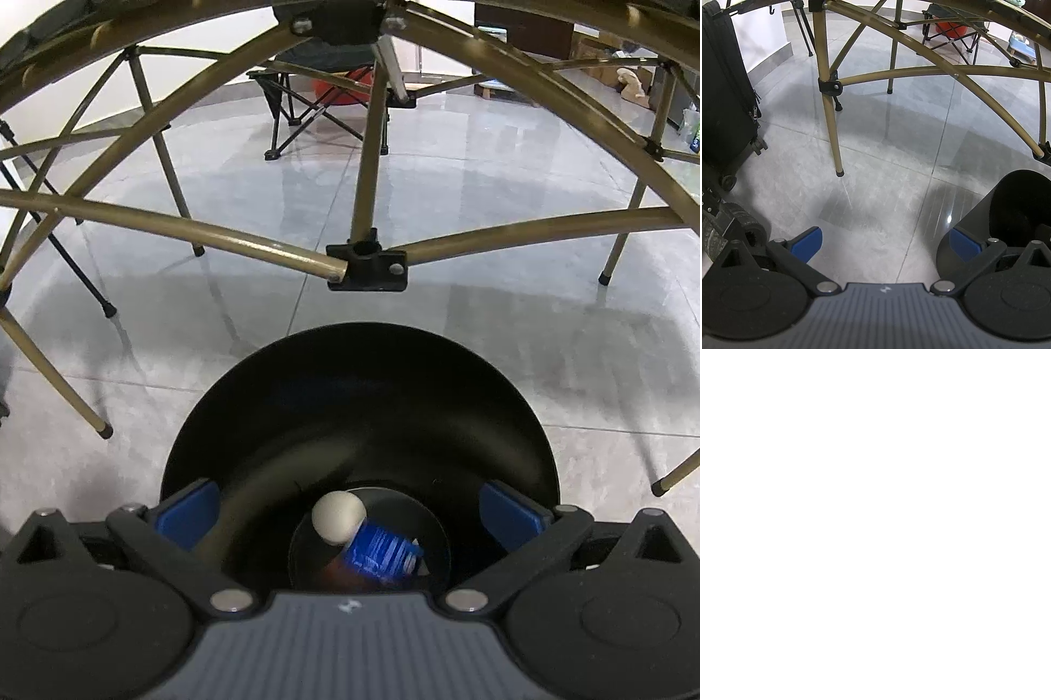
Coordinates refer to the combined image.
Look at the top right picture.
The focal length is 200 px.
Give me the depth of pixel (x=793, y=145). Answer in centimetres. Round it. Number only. 64
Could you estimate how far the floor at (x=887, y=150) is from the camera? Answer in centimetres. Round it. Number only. 63
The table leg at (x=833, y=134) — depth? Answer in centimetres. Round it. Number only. 43
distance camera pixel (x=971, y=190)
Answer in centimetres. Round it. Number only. 56
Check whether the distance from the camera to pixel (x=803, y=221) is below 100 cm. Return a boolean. true
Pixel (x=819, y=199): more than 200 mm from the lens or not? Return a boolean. true
